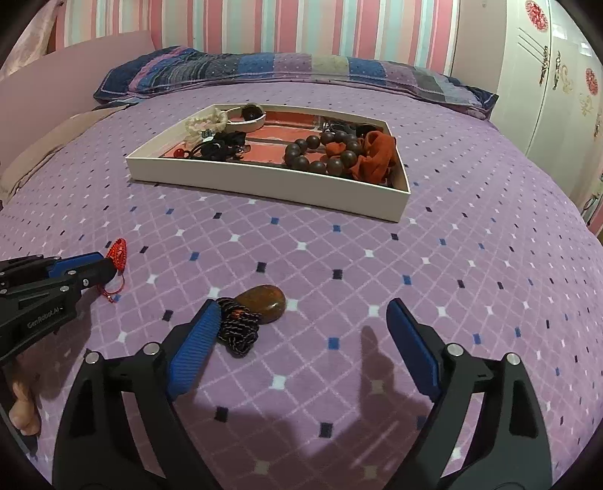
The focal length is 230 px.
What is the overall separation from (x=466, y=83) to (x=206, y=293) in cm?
171.1

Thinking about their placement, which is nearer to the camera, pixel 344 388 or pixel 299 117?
pixel 344 388

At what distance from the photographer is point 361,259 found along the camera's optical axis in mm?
173

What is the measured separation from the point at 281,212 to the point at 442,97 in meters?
1.131

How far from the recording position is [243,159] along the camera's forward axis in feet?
0.910

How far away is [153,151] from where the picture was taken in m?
0.270

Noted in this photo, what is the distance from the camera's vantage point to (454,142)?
1.360 ft

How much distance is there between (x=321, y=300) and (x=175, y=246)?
122 millimetres

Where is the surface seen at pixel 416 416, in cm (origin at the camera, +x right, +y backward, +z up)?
(6.3, -8.8, -9.6)

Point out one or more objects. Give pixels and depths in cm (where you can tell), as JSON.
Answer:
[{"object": "tray", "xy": [264, 181], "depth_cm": 20.8}, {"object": "wooden bead bracelet", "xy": [320, 155]}, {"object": "black cord", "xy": [239, 329]}, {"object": "red cord", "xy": [120, 253]}, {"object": "orange scrunchie", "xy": [377, 156], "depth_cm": 21.9}]

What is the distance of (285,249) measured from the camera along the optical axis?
0.176 m

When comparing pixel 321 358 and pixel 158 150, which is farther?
pixel 158 150

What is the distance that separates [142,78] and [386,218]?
143.0 centimetres

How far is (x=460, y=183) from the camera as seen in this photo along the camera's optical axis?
27.7 centimetres

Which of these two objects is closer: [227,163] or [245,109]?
[227,163]

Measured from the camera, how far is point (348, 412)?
0.094 m

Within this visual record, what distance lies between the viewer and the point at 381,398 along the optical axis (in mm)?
98

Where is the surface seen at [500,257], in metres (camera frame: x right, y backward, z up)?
(0.208, -0.176, -0.018)
